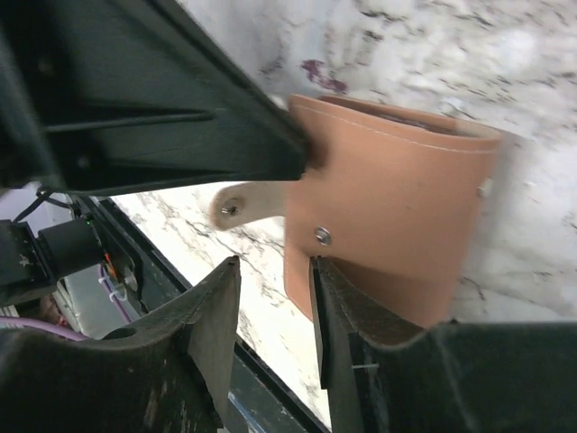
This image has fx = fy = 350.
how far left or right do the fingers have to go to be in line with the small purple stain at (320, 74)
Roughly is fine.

2 cm to the right.

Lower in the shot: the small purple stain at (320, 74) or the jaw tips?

The jaw tips.

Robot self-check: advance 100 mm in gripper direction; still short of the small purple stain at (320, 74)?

No.

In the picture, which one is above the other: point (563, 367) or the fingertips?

The fingertips.

